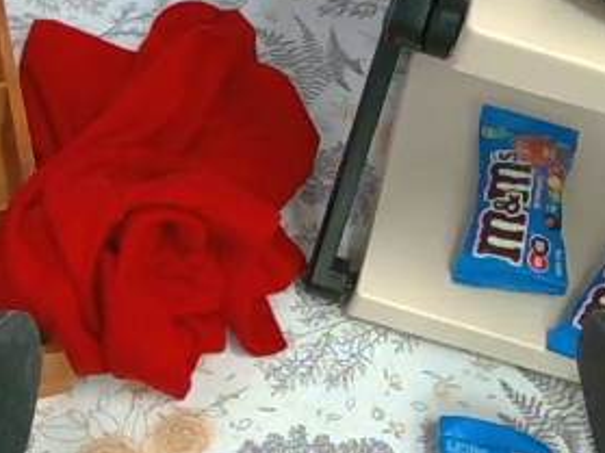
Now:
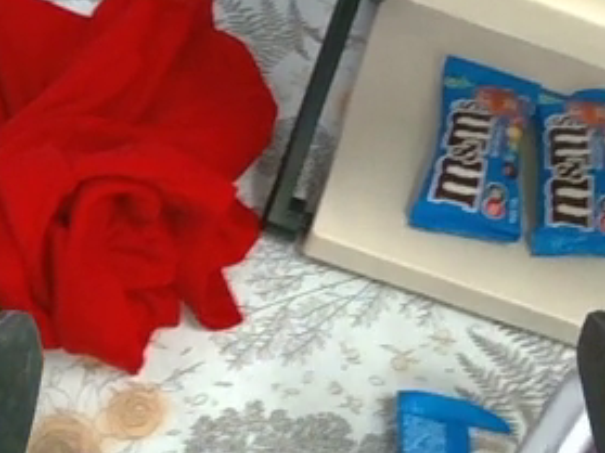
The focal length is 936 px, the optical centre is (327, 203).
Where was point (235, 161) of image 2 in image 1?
[278, 190]
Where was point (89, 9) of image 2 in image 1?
[136, 44]
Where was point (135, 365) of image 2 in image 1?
[181, 390]
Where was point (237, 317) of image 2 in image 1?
[281, 343]
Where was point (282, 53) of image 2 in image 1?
[324, 84]
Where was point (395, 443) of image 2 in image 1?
out of view
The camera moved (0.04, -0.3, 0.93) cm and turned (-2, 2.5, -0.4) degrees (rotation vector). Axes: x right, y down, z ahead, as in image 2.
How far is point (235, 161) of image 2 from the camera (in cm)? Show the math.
In image 1: (278, 190)
Lens distortion: small
Without the rotation = (278, 190) rotated by (2, -2.5, 0.4) degrees = (237, 157)
Disparity in y = 157 - 161 = -4 px, too small to triangulate
Depth ≈ 54.1 cm
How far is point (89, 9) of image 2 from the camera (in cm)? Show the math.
In image 1: (136, 44)
Lens distortion: small
Without the rotation = (136, 44) rotated by (2, -2.5, 0.4) degrees = (93, 7)
Disparity in x = 93 - 89 = 4 px, too small to triangulate
Depth ≈ 61.3 cm
